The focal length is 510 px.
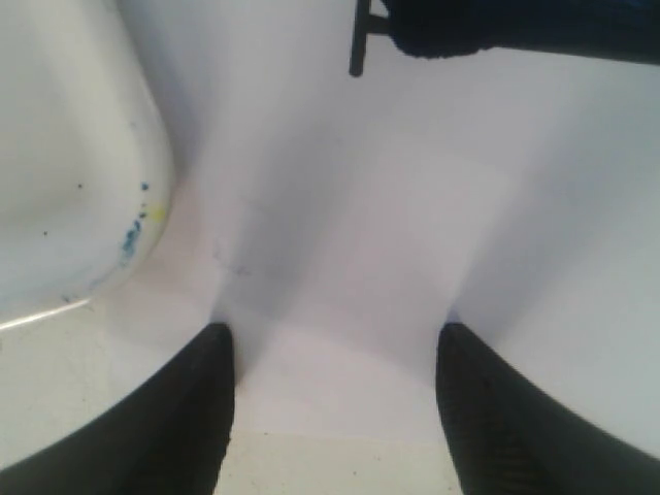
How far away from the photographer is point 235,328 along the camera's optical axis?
4.82 inches

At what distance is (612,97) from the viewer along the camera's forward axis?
0.10 metres

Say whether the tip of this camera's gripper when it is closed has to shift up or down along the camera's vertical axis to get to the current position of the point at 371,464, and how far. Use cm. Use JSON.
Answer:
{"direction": "down", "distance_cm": 3.1}

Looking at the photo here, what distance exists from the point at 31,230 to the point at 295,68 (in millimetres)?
68

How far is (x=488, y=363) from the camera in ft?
0.31

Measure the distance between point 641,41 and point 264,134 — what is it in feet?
0.25

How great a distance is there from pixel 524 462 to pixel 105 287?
84mm

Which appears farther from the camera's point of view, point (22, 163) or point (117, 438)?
point (22, 163)

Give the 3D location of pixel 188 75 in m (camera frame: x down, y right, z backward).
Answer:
(-0.031, -0.029, -0.105)

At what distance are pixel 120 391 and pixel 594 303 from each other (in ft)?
0.38

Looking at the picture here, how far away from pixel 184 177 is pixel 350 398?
67 millimetres

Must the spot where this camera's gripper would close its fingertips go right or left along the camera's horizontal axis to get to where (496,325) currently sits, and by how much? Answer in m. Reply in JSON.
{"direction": "right", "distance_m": 0.038}

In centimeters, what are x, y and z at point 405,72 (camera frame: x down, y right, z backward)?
(-3.1, 1.6, -10.4)

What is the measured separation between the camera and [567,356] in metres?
0.12

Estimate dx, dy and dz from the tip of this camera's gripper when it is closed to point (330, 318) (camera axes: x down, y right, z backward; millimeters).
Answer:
(-10, -1, -1)

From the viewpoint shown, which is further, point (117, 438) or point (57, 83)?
point (57, 83)

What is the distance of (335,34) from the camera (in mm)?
102

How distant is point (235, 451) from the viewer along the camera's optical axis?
13.3cm

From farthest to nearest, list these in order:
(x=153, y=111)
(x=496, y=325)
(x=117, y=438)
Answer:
(x=496, y=325) → (x=153, y=111) → (x=117, y=438)

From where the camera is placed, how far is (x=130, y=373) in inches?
4.99

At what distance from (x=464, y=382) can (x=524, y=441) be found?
2.6 centimetres

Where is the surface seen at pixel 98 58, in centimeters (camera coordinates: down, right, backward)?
(-3.1, -4.3, -9.6)

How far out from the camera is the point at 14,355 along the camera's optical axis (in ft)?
0.41

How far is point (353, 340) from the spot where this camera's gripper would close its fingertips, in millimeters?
7

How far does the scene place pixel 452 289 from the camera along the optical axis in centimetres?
11.8

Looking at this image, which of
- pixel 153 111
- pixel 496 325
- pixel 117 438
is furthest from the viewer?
pixel 496 325
